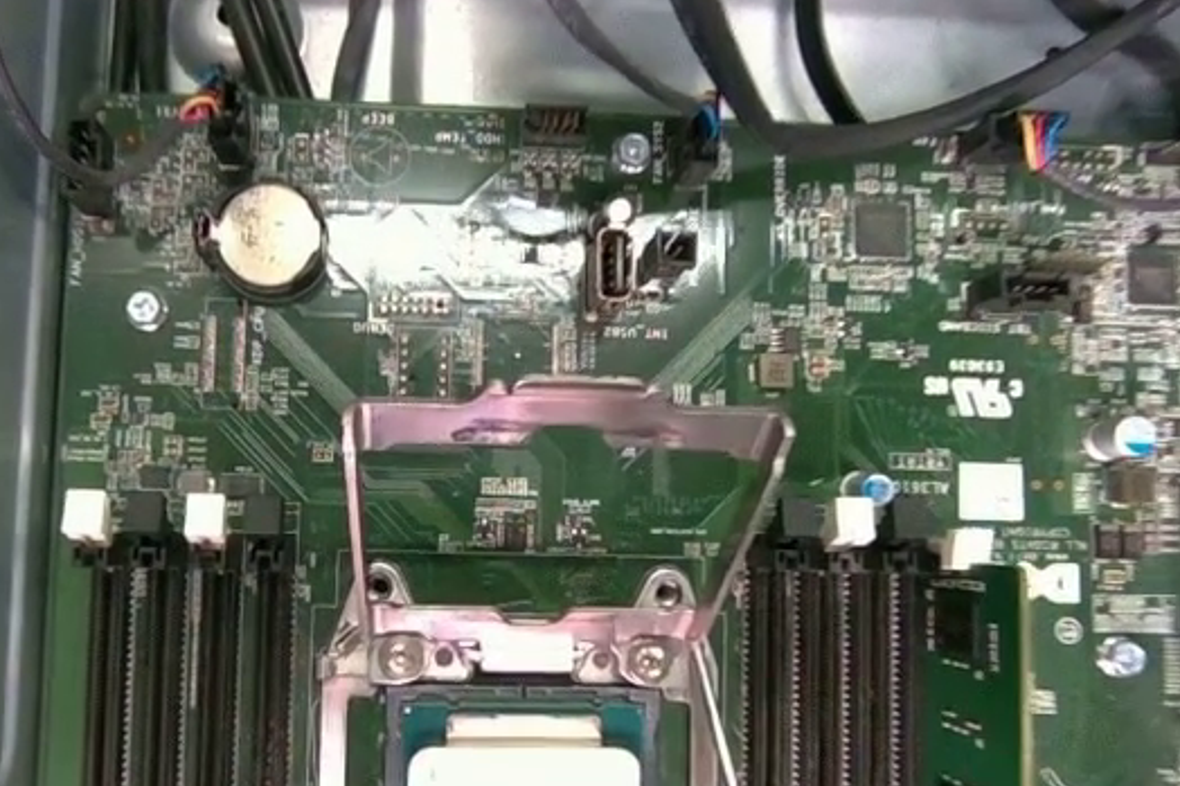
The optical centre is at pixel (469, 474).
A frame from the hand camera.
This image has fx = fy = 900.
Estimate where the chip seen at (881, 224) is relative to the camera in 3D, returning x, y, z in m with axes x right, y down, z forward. (0.085, -0.051, 0.182)
